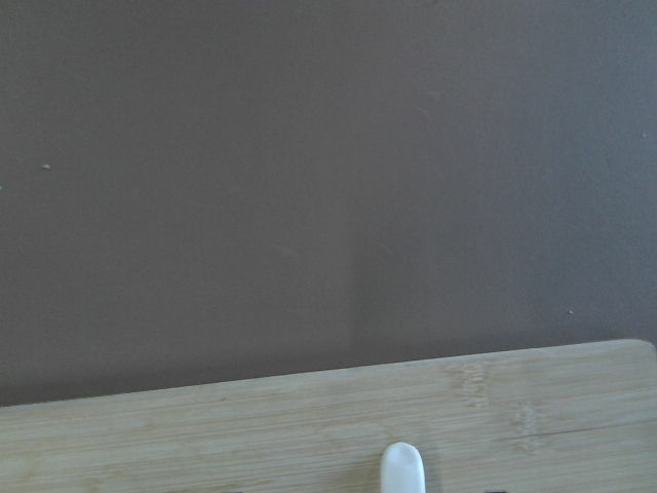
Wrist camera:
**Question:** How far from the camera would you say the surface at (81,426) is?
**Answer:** 191 mm.

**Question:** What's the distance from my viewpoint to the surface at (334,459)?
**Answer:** 196 mm.

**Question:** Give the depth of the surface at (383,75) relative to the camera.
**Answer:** 229 mm.

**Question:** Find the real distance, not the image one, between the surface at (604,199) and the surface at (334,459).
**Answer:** 176 mm.

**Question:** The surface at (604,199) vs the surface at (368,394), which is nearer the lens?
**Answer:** The surface at (368,394).

